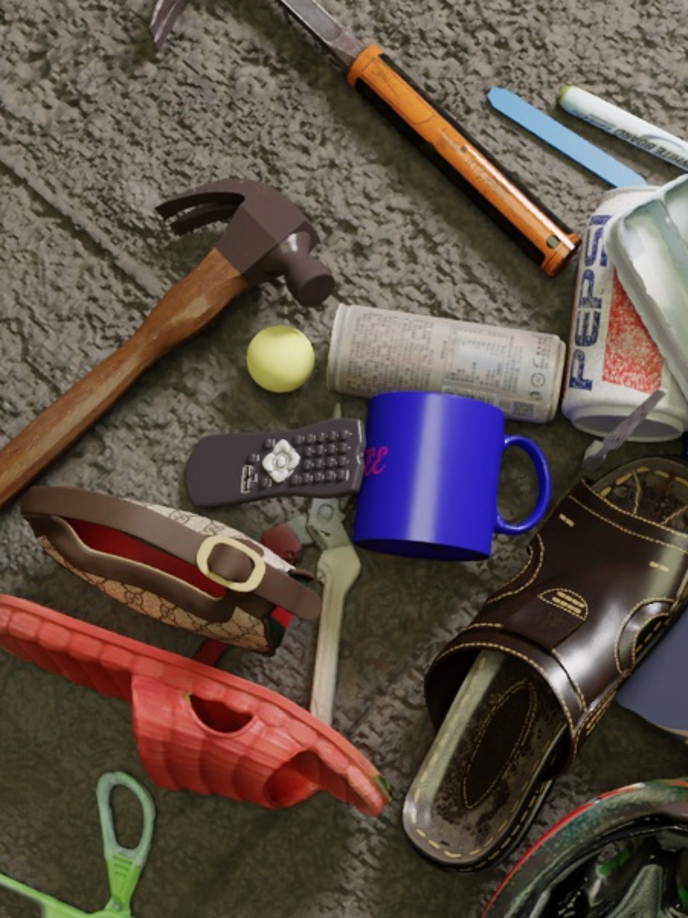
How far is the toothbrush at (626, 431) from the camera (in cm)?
75.7
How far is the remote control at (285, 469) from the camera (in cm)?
81.0
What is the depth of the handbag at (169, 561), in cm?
75.6
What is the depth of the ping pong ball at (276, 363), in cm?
83.4
